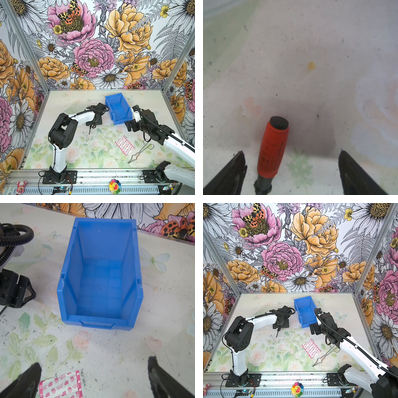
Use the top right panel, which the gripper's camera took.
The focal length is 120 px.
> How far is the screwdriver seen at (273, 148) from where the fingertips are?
0.7 in
